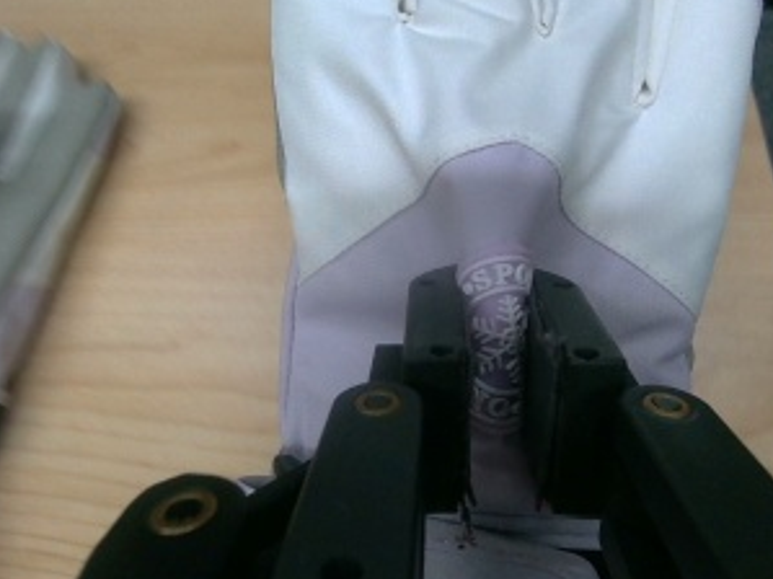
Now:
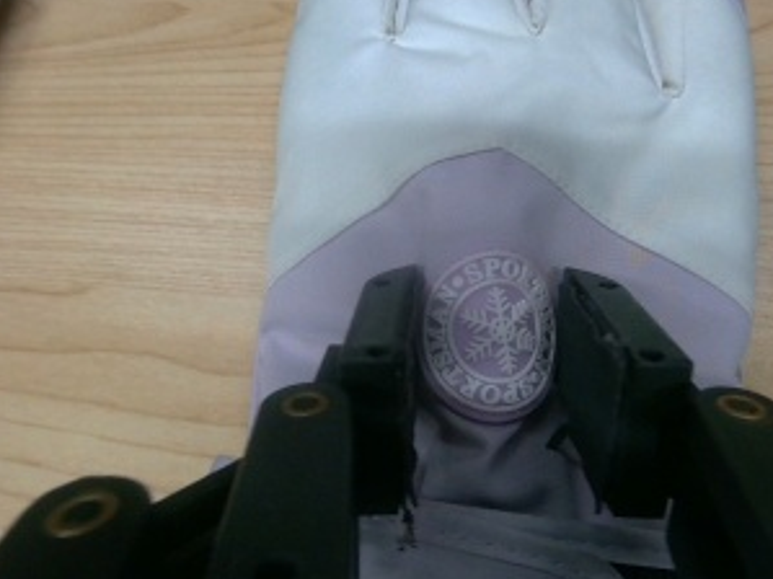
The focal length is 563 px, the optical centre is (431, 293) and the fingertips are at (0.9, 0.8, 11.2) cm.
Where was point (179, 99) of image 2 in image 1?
[239, 211]
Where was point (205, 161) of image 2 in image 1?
[259, 253]
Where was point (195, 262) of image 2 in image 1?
[254, 322]
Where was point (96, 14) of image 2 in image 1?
[177, 151]
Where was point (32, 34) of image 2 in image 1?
[132, 167]
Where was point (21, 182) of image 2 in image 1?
[130, 271]
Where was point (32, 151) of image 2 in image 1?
[136, 249]
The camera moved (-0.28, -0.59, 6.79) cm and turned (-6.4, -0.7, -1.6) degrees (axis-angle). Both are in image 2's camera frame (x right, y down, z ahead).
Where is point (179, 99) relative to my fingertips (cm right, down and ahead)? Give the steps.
Same point in image 1: (239, 211)
Lens distortion: small
Corrected for the turn = (239, 211) rotated by (6.4, 0.7, 1.6) degrees = (246, 141)
Disparity in x = 246 - 179 = 67 px
Pixels from centre = 246 - 431 = -185 px
Depth = (focal length * move right - pixels from centre * move ahead) / disparity = (563 * (-0.28) - (-185) * 6.79) / 67 = (-157.64 - (-1256.15)) / 67 = 1098.51 / 67 = 16.4 cm
Right of the camera = (x - centre x) * depth / focal length = (179 - 431) * 16.4 / 563 = -7.3 cm
Down from the camera = (y - centre y) * depth / focal length = (99 - 293) * 16.4 / 563 = -5.7 cm
From the fingertips = (right, down, depth) - fingertips = (-7.3, -5.7, 16.4) - (0.9, 0.8, 11.2) = (-8.2, -6.5, 5.2) cm
Between the fingers? no
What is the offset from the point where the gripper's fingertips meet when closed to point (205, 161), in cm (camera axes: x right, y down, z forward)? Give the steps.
Same point in image 1: (259, 253)
Lens distortion: small
Corrected for the turn = (259, 253) rotated by (6.4, 0.7, 1.6) degrees = (266, 185)
Disparity in x = 266 - 205 = 61 px
Pixels from centre = 266 - 431 = -165 px
Depth = (focal length * move right - pixels from centre * move ahead) / disparity = (563 * (-0.28) - (-165) * 6.79) / 61 = (-157.64 - (-1120.35)) / 61 = 962.71 / 61 = 15.8 cm
Right of the camera = (x - centre x) * depth / focal length = (205 - 431) * 15.8 / 563 = -6.3 cm
Down from the camera = (y - centre y) * depth / focal length = (161 - 293) * 15.8 / 563 = -3.7 cm
From the fingertips = (right, down, depth) - fingertips = (-6.3, -3.7, 15.8) - (0.9, 0.8, 11.2) = (-7.2, -4.5, 4.6) cm
Between the fingers? no
